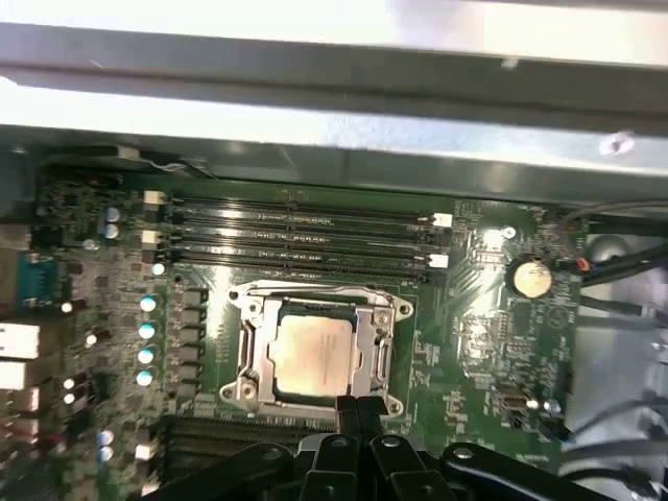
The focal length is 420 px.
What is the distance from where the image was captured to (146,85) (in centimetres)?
7.6

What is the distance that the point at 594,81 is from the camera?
0.243ft

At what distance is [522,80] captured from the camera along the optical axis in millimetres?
74

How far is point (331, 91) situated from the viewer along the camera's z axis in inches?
2.99

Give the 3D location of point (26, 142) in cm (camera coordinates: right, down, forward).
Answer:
(-12.3, -4.6, 16.4)

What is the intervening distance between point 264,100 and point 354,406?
0.111 m

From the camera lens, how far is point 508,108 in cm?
7.6

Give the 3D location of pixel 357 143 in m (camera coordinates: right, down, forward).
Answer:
(0.005, -0.021, 0.077)

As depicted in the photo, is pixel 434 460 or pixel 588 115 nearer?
pixel 588 115

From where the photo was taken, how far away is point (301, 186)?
22.5cm

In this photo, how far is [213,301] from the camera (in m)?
0.232

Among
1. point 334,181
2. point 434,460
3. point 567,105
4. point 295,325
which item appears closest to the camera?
point 567,105

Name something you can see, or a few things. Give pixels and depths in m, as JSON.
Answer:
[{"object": "green motherboard", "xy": [490, 344], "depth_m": 0.231}, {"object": "metal-framed socket", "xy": [242, 349], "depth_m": 0.228}, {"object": "cpu", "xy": [313, 355], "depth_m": 0.225}]

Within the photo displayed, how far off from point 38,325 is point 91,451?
0.281 ft

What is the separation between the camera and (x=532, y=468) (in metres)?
0.101

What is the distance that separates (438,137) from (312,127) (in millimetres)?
24

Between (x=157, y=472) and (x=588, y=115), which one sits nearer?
(x=588, y=115)

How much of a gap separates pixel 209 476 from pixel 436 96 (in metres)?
0.099
